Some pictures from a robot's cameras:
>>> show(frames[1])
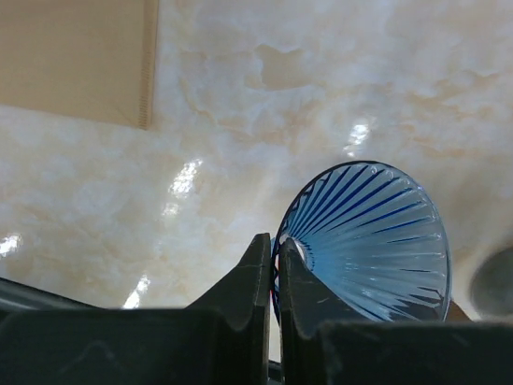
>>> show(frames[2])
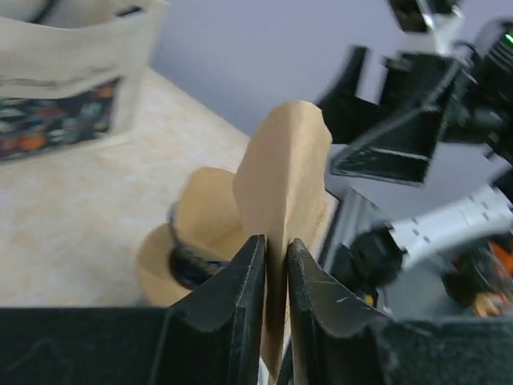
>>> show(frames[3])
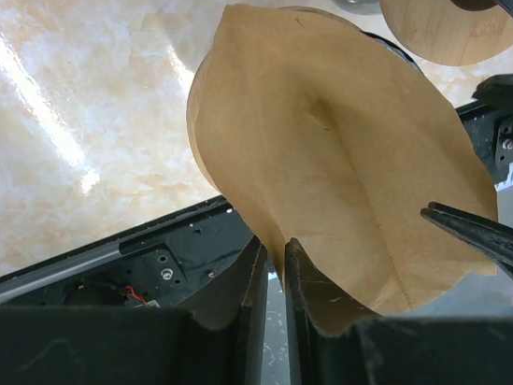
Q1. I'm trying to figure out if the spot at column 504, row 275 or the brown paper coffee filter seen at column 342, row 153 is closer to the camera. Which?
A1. The brown paper coffee filter seen at column 342, row 153 is the nearer one.

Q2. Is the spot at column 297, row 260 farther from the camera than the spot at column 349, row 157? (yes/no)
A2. No

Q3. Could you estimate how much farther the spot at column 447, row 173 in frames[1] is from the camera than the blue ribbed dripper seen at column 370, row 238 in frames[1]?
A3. 0.126 m.

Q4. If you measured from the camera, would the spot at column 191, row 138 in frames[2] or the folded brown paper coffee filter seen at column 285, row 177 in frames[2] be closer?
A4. The folded brown paper coffee filter seen at column 285, row 177 in frames[2], by the look of it.

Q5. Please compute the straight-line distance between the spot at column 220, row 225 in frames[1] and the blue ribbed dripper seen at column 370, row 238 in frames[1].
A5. Around 0.154 m.

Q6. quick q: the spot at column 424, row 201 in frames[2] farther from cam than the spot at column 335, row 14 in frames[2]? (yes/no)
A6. Yes

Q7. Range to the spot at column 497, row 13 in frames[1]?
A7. About 0.246 m.

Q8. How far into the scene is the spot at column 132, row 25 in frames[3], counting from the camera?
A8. It's roughly 0.292 m from the lens.

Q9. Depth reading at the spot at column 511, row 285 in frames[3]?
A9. 0.626 m.

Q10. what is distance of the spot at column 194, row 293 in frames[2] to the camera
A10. That's 0.088 m.

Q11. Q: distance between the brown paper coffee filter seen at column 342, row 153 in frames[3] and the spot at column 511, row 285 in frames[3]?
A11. The distance is about 0.648 m.

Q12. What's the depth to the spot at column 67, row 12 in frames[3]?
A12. Roughly 0.278 m from the viewpoint.

